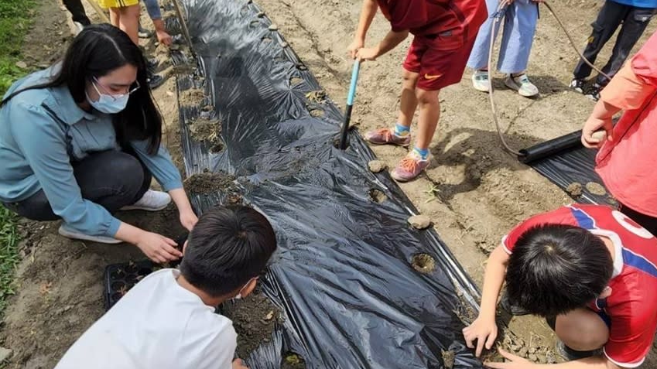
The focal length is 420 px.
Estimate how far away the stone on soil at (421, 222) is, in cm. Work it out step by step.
Endpoints: (407, 222), (432, 222)
Real size: about 14.3 cm
Size in pixels = 432 - 407 = 25 px
Depth = focal length * real size / size in pixels = 420 * 14.3 / 25 = 240.2 cm
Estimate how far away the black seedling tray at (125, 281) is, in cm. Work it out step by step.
Endpoints: (103, 306), (154, 263)
Real size: about 34.0 cm
Size in pixels = sqrt((154 - 103)^2 + (306 - 263)^2) = 67 px
Depth = focal length * real size / size in pixels = 420 * 34.0 / 67 = 213.1 cm
